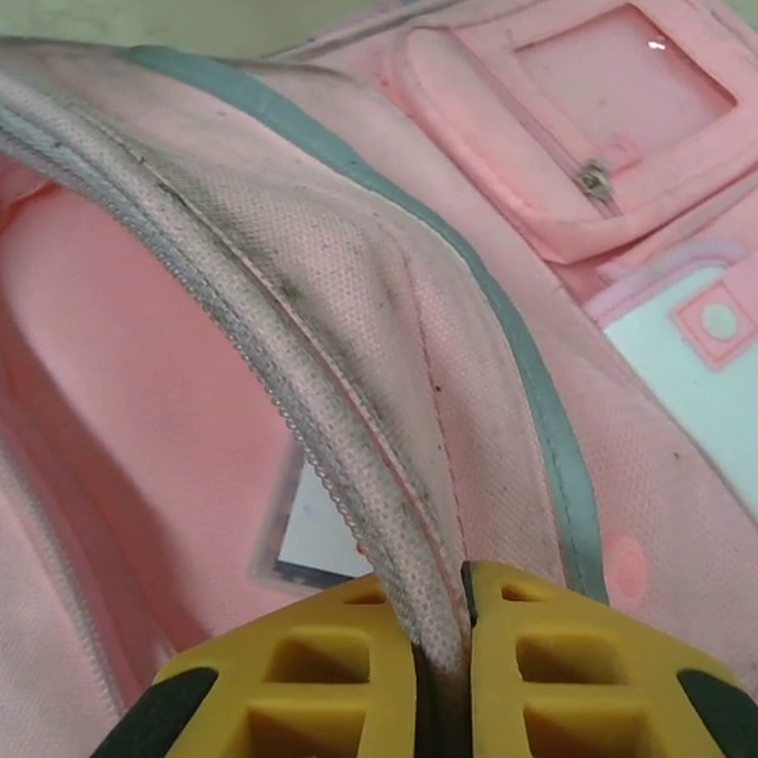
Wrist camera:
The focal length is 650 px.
1. Sideways, where's the white label at (324,538) compared to the fingertips? Tell me briefly.
For the white label at (324,538): 31 mm left.
2. how far forward must the claw go to be level with the white label at (324,538)
Tell me briefly.
Close to 53 mm.
